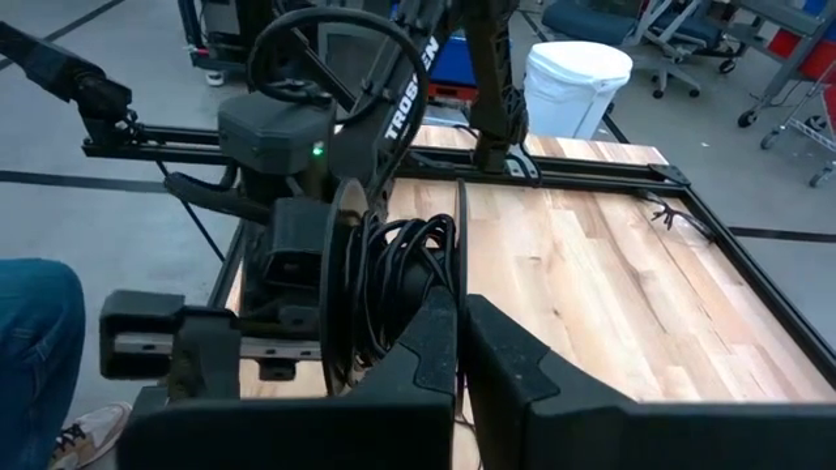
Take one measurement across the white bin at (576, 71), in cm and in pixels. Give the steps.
Physical size ≈ 36.4 cm
Opposite edges: (525, 86), (614, 92)
Apparent size = √((614 - 525)² + (92 - 86)²) = 89 px
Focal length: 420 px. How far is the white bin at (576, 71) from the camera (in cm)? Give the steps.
Distance = focal length · physical size / apparent size = 420 · 36.4 / 89 = 171.8 cm
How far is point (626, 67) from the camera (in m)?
1.732
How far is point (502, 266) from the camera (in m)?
0.584
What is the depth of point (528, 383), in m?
0.063
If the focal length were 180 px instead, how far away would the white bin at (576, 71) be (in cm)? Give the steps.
Distance = focal length · physical size / apparent size = 180 · 36.4 / 89 = 73.6 cm
